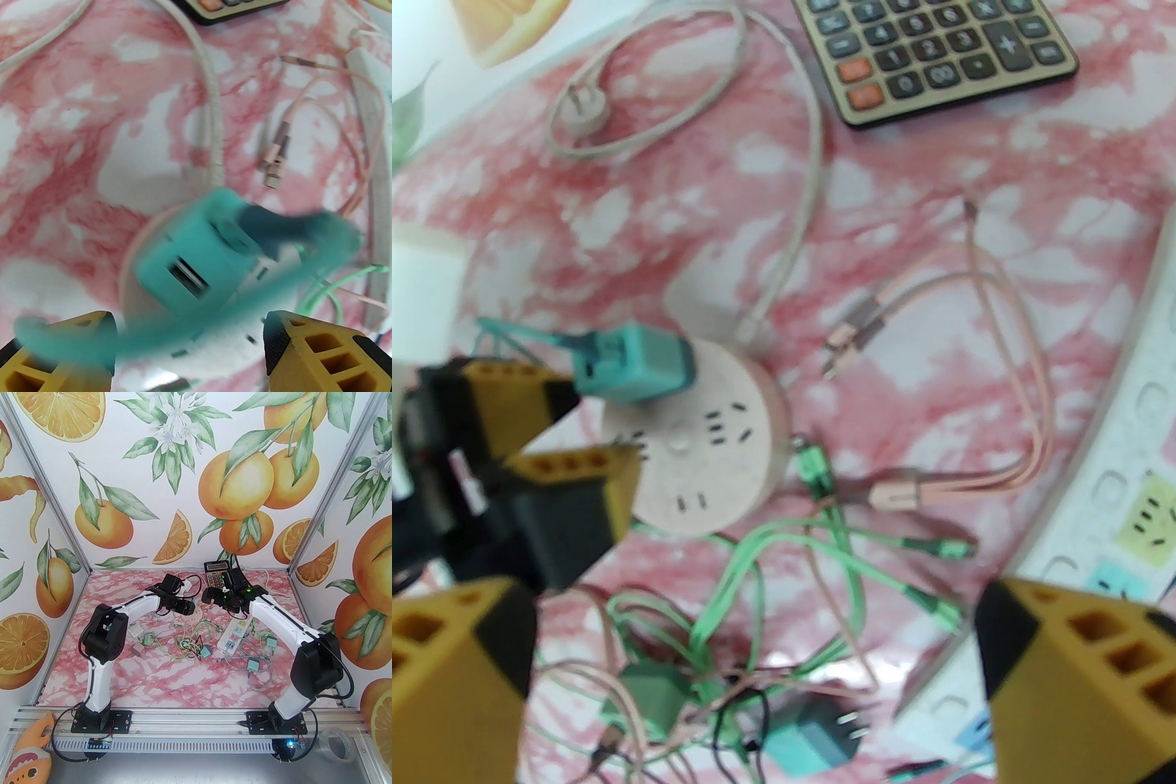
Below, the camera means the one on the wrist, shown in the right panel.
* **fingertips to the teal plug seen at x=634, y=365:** 141 millimetres
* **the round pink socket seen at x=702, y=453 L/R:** left
